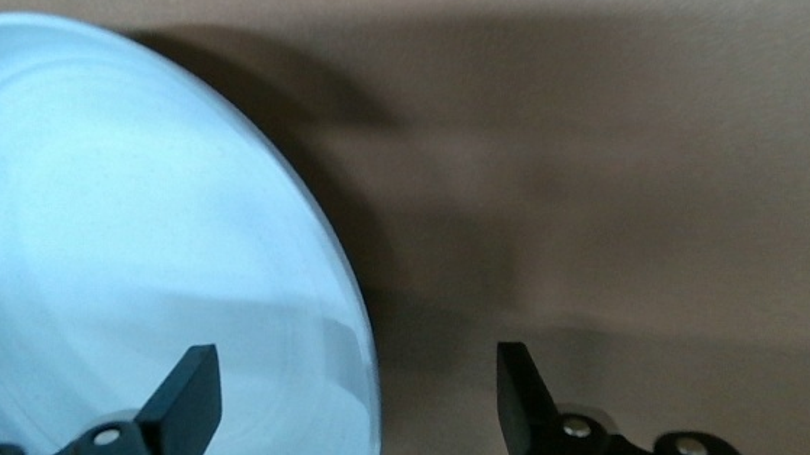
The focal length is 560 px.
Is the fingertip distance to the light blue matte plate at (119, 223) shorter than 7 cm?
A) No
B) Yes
A
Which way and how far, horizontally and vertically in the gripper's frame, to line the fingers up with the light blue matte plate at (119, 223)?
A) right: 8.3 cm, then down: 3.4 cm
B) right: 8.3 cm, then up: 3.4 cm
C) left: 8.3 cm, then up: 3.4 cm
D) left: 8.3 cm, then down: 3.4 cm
C
